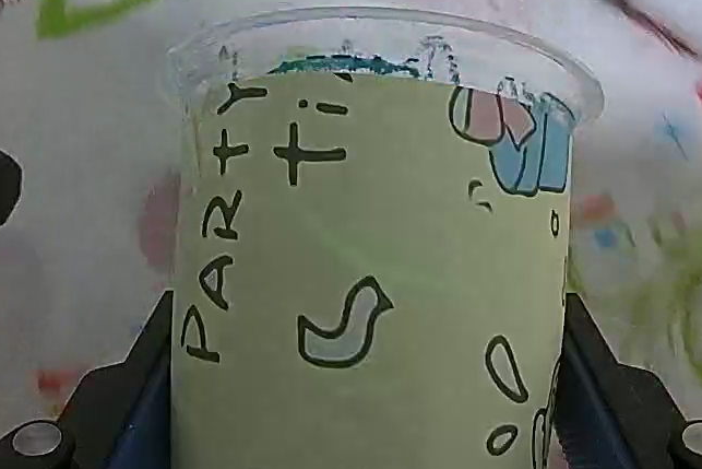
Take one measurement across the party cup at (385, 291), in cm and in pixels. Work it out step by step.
Actual span ≈ 5.6 cm
Edges: (175, 294), (562, 290)
Span in the image = √((562 - 175)² + (294 - 290)²) = 387 px
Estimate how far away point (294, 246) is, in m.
0.086
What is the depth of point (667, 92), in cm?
20.6
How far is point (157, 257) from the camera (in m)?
0.188
